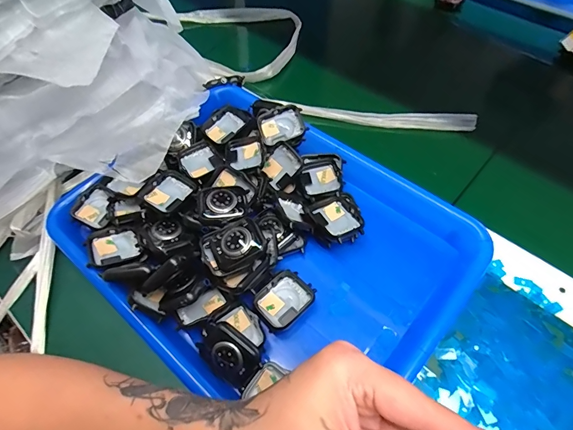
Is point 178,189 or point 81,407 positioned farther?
point 178,189

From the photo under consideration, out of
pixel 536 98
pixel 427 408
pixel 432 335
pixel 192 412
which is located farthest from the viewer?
pixel 536 98

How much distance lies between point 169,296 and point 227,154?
0.484 ft

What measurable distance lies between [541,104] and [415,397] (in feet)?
3.276

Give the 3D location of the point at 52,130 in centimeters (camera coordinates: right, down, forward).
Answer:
(-21.4, -7.7, 32.7)

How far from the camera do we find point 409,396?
0.555ft

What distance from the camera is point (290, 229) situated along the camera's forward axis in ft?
1.037

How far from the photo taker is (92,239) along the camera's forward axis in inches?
12.32

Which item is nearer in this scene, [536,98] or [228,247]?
[228,247]

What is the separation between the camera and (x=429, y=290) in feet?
1.006

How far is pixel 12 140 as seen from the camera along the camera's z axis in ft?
0.998

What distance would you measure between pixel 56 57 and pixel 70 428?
27.8cm

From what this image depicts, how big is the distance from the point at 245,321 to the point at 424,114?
0.996ft

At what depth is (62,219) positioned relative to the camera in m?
0.335

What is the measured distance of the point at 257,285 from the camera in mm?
296

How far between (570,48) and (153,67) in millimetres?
494

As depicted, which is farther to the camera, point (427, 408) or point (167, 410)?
point (167, 410)

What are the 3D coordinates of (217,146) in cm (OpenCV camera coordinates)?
(-6.9, -6.7, 35.9)

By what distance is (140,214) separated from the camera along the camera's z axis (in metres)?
0.312

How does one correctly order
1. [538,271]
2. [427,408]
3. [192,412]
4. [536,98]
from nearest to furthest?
[427,408]
[192,412]
[538,271]
[536,98]

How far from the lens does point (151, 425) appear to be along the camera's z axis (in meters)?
0.198

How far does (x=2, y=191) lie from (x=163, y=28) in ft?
0.712

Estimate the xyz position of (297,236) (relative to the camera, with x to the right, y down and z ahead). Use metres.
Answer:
(0.010, 0.019, 0.319)
